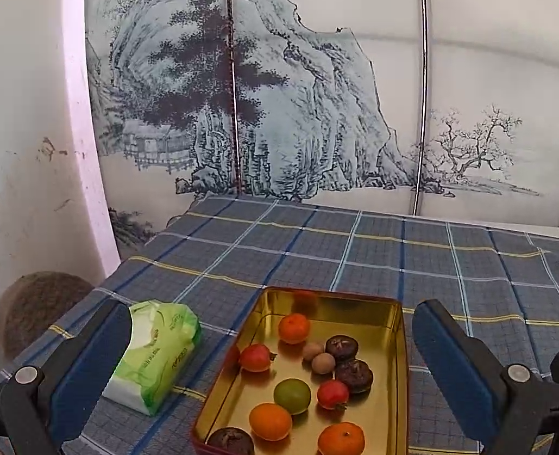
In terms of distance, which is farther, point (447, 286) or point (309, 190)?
point (309, 190)

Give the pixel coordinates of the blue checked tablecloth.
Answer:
[464, 271]

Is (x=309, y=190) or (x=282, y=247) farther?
(x=309, y=190)

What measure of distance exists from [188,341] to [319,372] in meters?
0.15

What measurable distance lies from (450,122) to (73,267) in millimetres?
1245

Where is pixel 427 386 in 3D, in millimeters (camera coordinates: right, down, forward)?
(164, 178, 317)

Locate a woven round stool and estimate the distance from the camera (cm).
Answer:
(41, 309), 77.1 cm

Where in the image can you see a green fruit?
(291, 396)

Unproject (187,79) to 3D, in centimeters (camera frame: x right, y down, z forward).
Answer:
(-24.8, -39.5, 81.5)

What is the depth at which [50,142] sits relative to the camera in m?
0.85

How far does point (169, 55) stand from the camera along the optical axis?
0.79m

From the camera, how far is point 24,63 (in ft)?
2.22

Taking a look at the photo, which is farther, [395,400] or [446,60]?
[446,60]

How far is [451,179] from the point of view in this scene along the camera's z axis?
2.644 ft

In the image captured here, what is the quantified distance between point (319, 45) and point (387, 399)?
75.3cm

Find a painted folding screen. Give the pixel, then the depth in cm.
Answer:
[328, 53], 73.6 cm

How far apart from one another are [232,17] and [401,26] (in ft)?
1.39

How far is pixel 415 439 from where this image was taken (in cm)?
25.8

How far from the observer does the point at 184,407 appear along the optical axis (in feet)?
0.99

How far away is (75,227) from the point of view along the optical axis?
1001 millimetres

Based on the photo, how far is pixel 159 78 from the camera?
0.82 m
